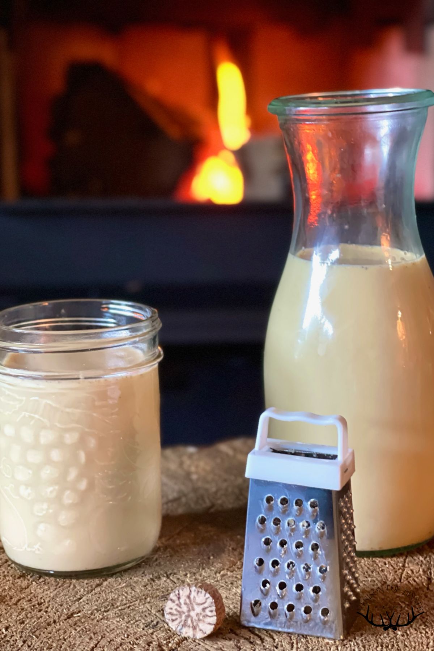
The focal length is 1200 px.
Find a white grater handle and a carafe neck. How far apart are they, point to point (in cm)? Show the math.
White grater handle: pixel (303, 419), depth ≈ 50.8 cm
Carafe neck: pixel (354, 179), depth ≈ 56.9 cm
Gap across the image ≈ 11.2 cm
Depth gap = 56.9 − 50.8 = 6.1 cm
Straight-line distance = √(gap across the image² + depth gap²) = √(11.2² + 6.1²) = 12.8 cm
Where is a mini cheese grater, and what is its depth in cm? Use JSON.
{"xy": [299, 534], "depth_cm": 50.4}
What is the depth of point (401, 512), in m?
0.573
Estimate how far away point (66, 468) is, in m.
0.543
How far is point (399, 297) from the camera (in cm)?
56.7
